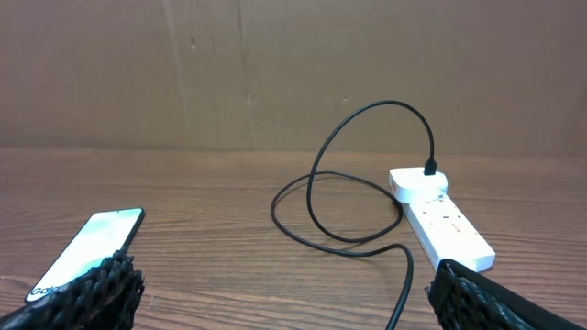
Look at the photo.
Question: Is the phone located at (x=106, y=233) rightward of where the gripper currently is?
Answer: No.

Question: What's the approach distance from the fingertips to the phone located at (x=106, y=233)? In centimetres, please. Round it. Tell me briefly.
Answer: Looks like 25 centimeters.

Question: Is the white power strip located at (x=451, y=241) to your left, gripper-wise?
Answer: No.

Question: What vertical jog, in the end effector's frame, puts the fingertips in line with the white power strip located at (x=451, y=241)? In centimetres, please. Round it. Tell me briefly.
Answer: The gripper should go 15 centimeters down.

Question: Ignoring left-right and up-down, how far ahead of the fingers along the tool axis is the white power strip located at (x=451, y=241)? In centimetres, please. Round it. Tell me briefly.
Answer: I'd say 19 centimeters.

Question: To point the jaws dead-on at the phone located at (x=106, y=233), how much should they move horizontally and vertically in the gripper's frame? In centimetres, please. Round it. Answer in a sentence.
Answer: It's 25 centimeters left and 18 centimeters down in the gripper's frame.

